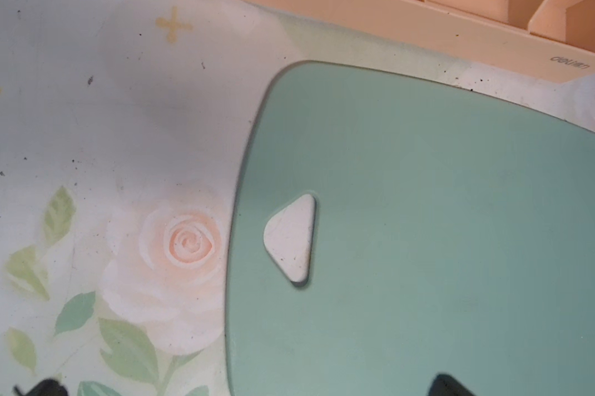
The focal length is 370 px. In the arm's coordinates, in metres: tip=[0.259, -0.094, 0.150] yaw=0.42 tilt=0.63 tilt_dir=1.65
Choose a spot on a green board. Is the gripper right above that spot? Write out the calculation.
Green board: pixel (481, 274)
Going straight down, the gripper lands at: (196, 271)
Error right in the image ≈ 0.210 m
Error up in the image ≈ -0.011 m
Image right, in the arm's axes = (cos(yaw), sin(yaw)) = (cos(0.42), sin(0.42)) = (0.913, 0.408)
Image up, in the arm's axes = (-sin(yaw), cos(yaw)) = (-0.408, 0.913)
Move = error right · image right + error up · image up = 0.210 · (0.913, 0.408) + (-0.011) · (-0.408, 0.913) = (0.196, 0.076) m
New position = tip + move = (0.259, -0.094) + (0.196, 0.076) = (0.455, -0.018) m
Distance to move = √(0.196² + 0.076²) = 0.210 m
Lined up (within 0.02 m)? 0.210 ≥ 0.02, so no
